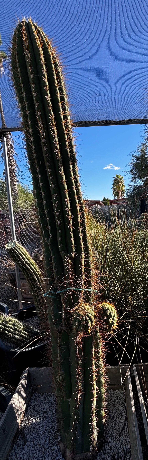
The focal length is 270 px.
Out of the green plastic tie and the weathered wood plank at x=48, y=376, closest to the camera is the green plastic tie.
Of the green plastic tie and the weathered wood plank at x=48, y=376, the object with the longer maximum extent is the weathered wood plank.
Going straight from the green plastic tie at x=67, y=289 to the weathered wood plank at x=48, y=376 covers 52 cm.
